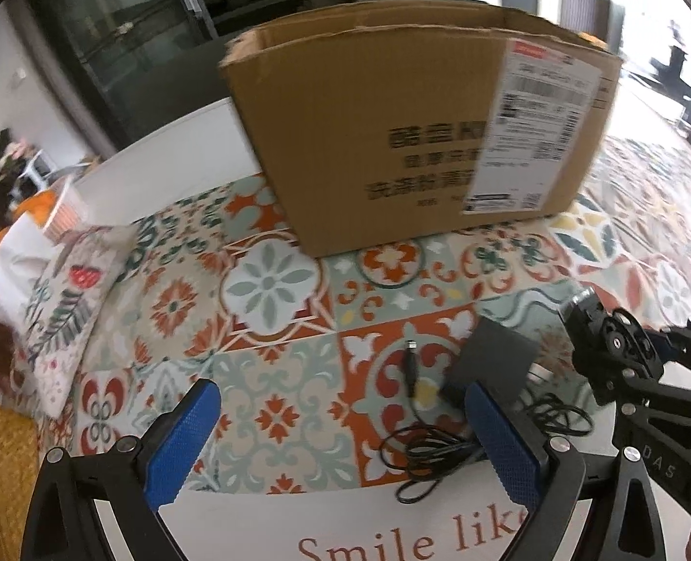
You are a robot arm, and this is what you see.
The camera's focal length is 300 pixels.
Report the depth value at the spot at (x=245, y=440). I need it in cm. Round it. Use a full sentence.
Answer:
The spot at (x=245, y=440) has a depth from the camera of 17 centimeters.
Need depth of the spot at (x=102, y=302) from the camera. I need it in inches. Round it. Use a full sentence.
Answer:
The camera is separated from the spot at (x=102, y=302) by 9 inches.
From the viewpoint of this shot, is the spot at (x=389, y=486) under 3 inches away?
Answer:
No.
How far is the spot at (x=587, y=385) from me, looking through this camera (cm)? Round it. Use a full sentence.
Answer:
The depth of the spot at (x=587, y=385) is 14 centimeters.
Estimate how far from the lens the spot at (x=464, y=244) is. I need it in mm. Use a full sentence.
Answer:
The depth of the spot at (x=464, y=244) is 213 millimeters.
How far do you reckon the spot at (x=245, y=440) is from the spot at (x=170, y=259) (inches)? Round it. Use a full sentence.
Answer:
In the real scene, the spot at (x=245, y=440) and the spot at (x=170, y=259) are separated by 7 inches, point to point.
